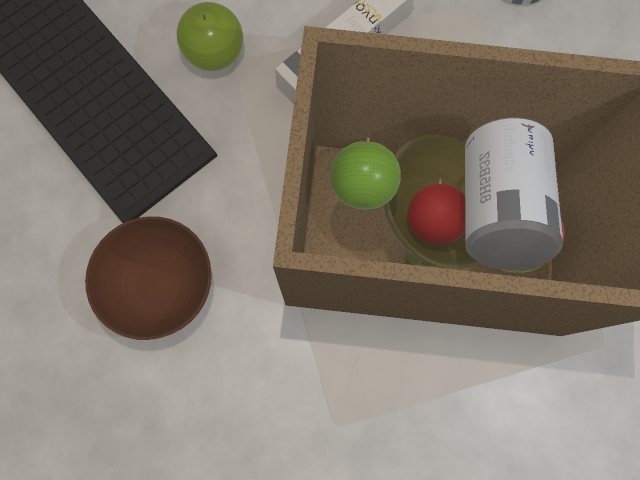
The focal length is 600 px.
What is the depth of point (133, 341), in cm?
64.5
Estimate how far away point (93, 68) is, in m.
0.701
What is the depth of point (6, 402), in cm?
62.8
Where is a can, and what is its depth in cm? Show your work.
Position in the image: (511, 195)
Edge pixels: (514, 117), (514, 269)
Size in the image = 269 − 117 = 152 px
Physical size ≈ 12.6 cm
Distance = focal length × physical size / size in the image = 600 × 12.6 / 152 = 49.7 cm
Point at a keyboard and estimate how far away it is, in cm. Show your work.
Position in the image: (98, 103)
Edge pixels: (46, 129), (133, 58)
Size in the image = √((133 − 46)² + (129 − 58)²) = 112 px
Physical size ≈ 13.0 cm
Distance = focal length × physical size / size in the image = 600 × 13.0 / 112 = 69.6 cm
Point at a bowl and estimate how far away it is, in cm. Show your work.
Position in the image: (148, 278)
Edge pixels: (103, 323), (193, 233)
Size in the image = √((193 − 103)² + (323 − 233)²) = 127 px
Physical size ≈ 12.7 cm
Distance = focal length × physical size / size in the image = 600 × 12.7 / 127 = 60.0 cm
